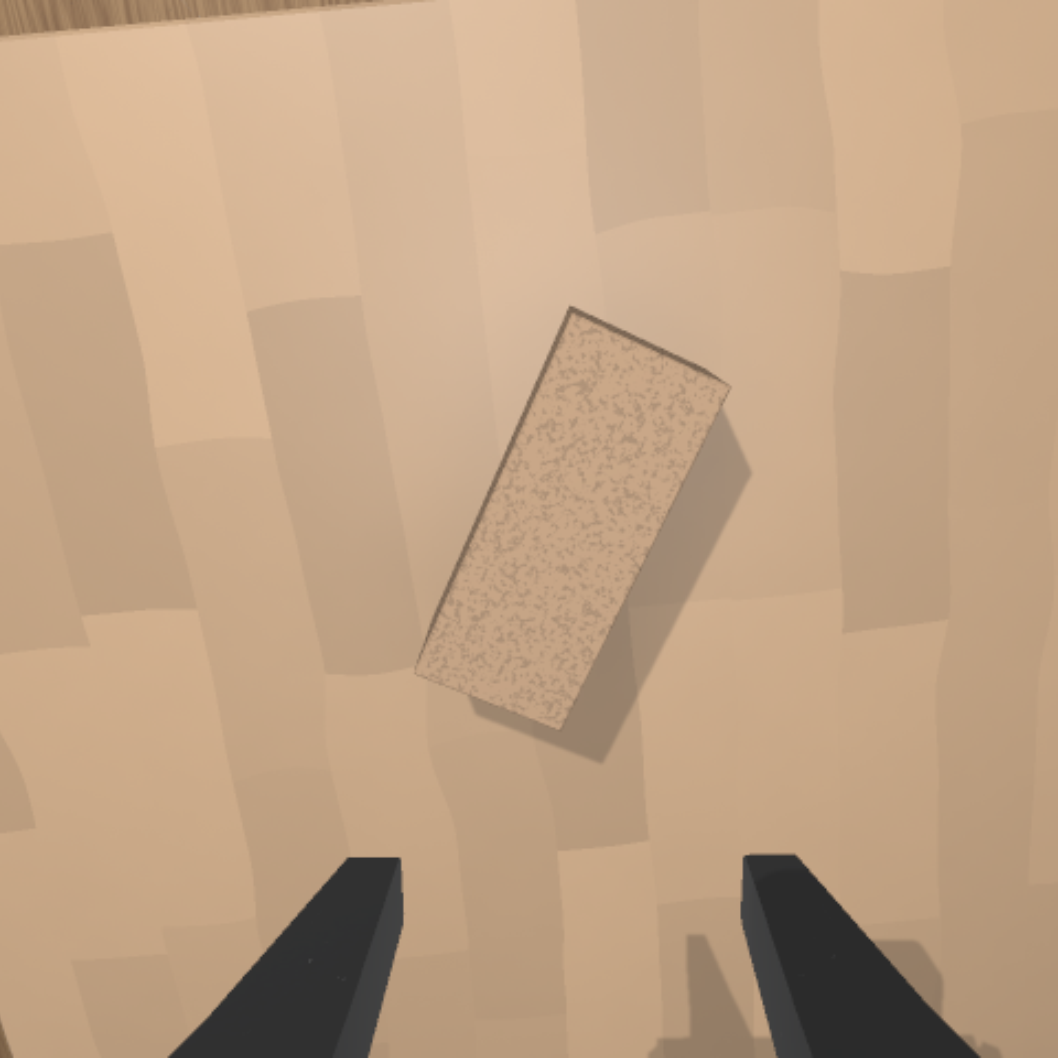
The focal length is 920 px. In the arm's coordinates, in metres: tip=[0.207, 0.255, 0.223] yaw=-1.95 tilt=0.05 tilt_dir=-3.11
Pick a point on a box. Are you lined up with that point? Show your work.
Box: at (569, 519)
Spot straight below the gripper: (562, 519)
Error right in the image ≈ 0.003 m
Error up in the image ≈ 0.000 m
Image right, in the arm's axes = (cos(yaw), sin(yaw)) = (cos(-1.95), sin(-1.95)) = (-0.370, -0.929)
Image up, in the arm's axes = (-sin(yaw), cos(yaw)) = (0.929, -0.370)
Move = error right * image right + error up * image up = 0.003 * (-0.370, -0.929) + 0.000 * (0.929, -0.370) = (-0.001, -0.003) m
Goal = tip + move = (0.207, 0.255) + (-0.001, -0.003) = (0.206, 0.252) m
Length of the move = sqrt((-0.001)^2 + (-0.003)^2) = 0.003 m
Lined up (within 0.02 m)? 0.003 < 0.02, so yes
